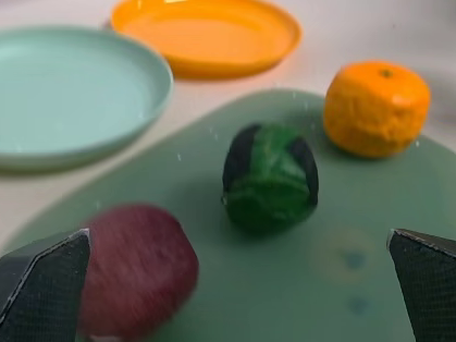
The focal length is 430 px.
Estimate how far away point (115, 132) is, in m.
0.309
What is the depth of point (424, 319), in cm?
8.7
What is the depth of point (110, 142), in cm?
28.5
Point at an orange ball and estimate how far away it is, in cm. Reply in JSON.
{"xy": [379, 100], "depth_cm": 27.3}
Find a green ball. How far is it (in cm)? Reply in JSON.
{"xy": [270, 171], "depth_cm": 21.1}
